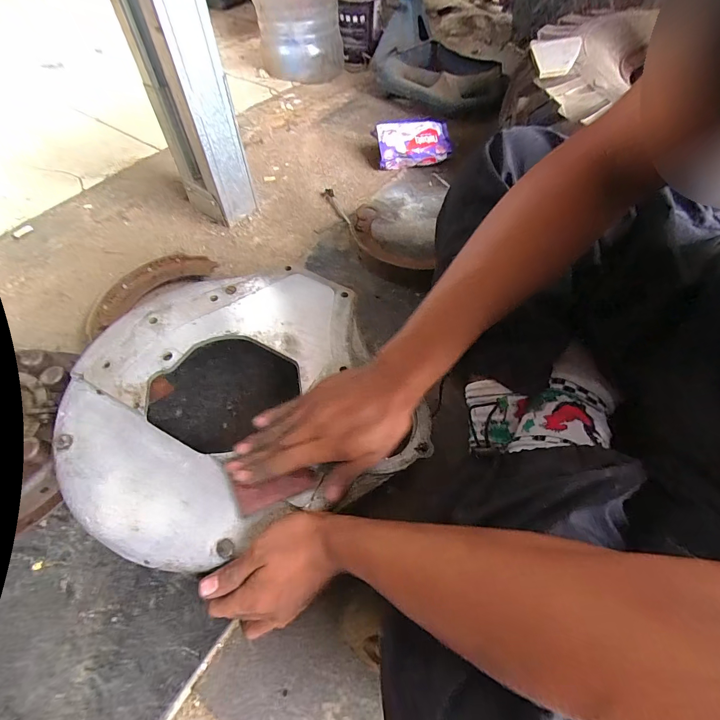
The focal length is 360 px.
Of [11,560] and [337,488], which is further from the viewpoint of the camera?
[11,560]

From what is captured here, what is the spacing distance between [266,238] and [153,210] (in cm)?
24.6

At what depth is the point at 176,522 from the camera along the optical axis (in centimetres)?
34.4

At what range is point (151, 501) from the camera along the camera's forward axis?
350 mm

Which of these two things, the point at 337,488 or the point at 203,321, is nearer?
the point at 337,488

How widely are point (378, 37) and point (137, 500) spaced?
1.327 m

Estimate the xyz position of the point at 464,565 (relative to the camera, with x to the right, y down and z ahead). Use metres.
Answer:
(0.061, 0.120, 0.213)

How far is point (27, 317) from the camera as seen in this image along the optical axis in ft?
1.904

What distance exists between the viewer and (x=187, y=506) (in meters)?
0.351

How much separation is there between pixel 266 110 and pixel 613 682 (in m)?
1.194

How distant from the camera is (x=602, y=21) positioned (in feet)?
2.161

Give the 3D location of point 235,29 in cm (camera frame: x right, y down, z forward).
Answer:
(-43.5, -115.1, 127.0)

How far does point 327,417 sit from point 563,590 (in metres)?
0.225

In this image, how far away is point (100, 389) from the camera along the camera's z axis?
39.7 cm

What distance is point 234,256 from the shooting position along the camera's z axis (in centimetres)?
64.8

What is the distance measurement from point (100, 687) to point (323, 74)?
1368 millimetres

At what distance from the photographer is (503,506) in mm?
304

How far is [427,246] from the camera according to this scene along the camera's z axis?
26.29 inches

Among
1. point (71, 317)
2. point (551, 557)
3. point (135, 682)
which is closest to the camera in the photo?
point (551, 557)

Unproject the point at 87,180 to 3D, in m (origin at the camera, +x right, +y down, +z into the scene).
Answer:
(-0.582, -0.383, 0.779)

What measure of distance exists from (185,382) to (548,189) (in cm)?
48.5

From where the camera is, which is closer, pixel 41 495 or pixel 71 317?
pixel 41 495

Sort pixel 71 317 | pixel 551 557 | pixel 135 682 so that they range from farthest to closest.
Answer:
pixel 71 317 → pixel 135 682 → pixel 551 557
